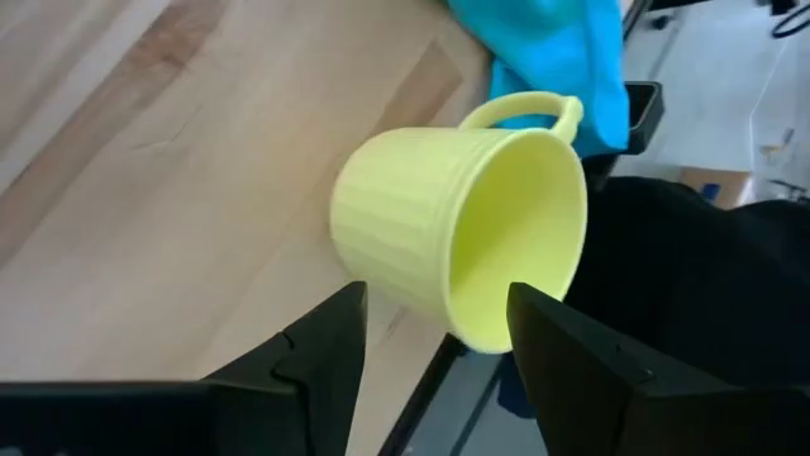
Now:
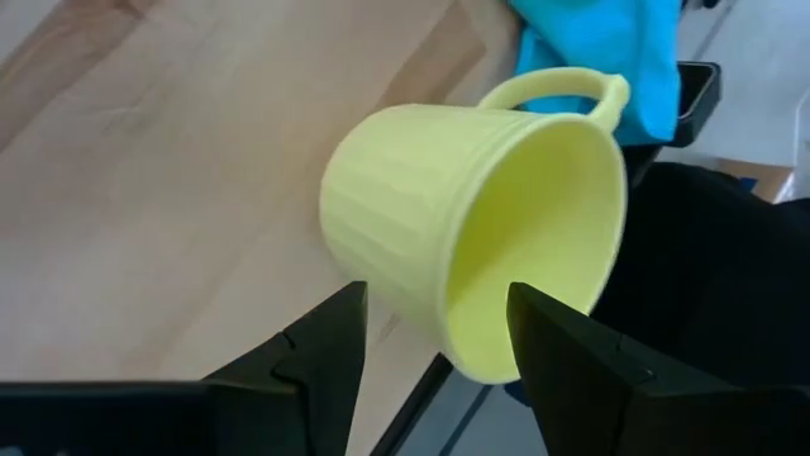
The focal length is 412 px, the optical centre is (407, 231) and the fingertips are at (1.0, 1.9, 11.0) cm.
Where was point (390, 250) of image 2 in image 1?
[397, 250]
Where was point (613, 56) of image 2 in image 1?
[569, 80]
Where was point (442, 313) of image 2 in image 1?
[448, 302]
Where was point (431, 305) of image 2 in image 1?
[439, 295]
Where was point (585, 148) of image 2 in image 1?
[550, 157]
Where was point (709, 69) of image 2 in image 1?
[652, 87]
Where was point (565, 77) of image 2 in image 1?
[528, 100]
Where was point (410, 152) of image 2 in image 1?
[409, 167]
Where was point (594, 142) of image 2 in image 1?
[557, 151]
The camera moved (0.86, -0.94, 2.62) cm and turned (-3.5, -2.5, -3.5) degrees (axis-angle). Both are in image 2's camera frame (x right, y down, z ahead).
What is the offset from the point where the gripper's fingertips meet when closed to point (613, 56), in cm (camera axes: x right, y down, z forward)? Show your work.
Match in image 1: (569, 80)
Lens distortion: small
With the camera's turn undone = (569, 80) rotated by (3.5, 2.5, 3.5) degrees = (605, 59)
Disparity in x = 605 - 613 = -8 px, too small to triangulate
Depth ≈ 21.7 cm
Right of the camera ≈ 11.0 cm
Down from the camera ≈ -9.3 cm
From the fingertips = (right, down, depth) - fingertips = (11.0, -9.3, 21.7) - (1.0, 1.9, 11.0) = (10.0, -11.2, 10.7) cm
Would the fingertips close on that exact spot? no
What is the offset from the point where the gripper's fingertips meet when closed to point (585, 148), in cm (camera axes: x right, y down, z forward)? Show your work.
Match in image 1: (550, 157)
Lens distortion: small
With the camera's turn undone = (550, 157) rotated by (3.5, 2.5, 3.5) degrees = (578, 139)
Disparity in y = 139 - 148 = -9 px, too small to triangulate
Depth ≈ 13.1 cm
Right of the camera = (x - centre x) * depth / focal length = (585 - 407) * 13.1 / 412 = 5.7 cm
Down from the camera = (y - centre y) * depth / focal length = (148 - 231) * 13.1 / 412 = -2.6 cm
From the fingertips = (right, down, depth) - fingertips = (5.7, -2.6, 13.1) - (1.0, 1.9, 11.0) = (4.7, -4.5, 2.1) cm
Would the fingertips close on that exact spot? no
